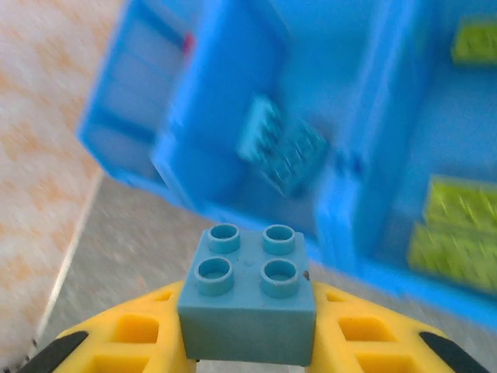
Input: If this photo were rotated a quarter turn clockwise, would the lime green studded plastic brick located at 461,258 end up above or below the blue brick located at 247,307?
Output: Below
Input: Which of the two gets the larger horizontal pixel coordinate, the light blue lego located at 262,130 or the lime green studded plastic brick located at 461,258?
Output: The lime green studded plastic brick
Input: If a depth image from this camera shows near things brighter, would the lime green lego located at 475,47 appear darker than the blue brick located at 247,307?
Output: Yes
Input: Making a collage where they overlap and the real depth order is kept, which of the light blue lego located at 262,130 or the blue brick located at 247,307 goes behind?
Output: The light blue lego
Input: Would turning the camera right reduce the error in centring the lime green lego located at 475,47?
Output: Yes
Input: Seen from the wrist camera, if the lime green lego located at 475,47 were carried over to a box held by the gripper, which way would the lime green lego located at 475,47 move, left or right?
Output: Left
